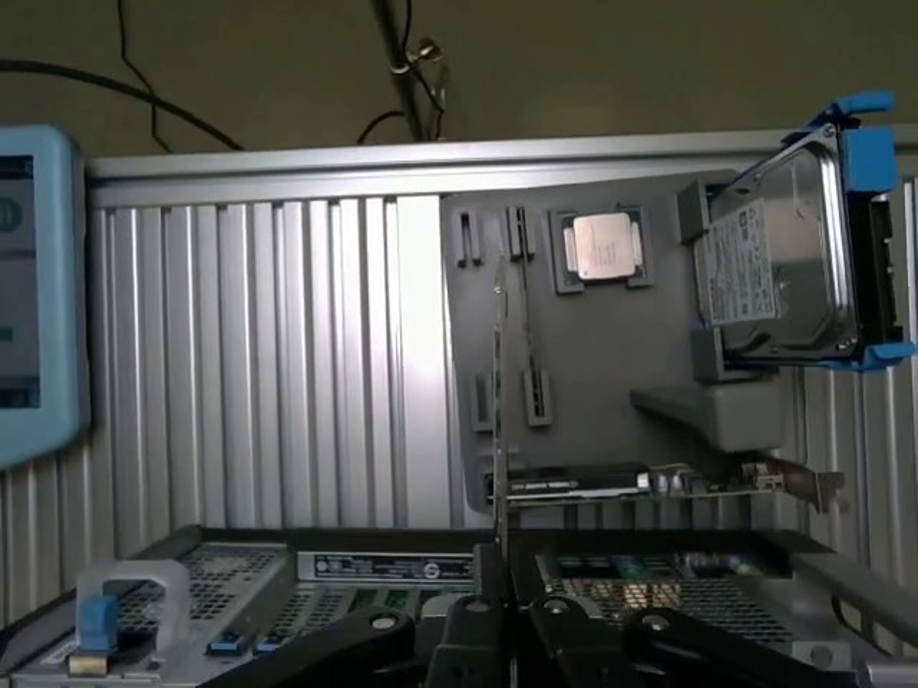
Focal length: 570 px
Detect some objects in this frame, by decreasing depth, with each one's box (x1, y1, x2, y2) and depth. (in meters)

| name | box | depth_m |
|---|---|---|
| light blue tablet | [0, 126, 89, 470] | 0.354 |
| silver hard drive | [694, 126, 858, 360] | 0.285 |
| metal server chassis | [0, 527, 918, 688] | 0.285 |

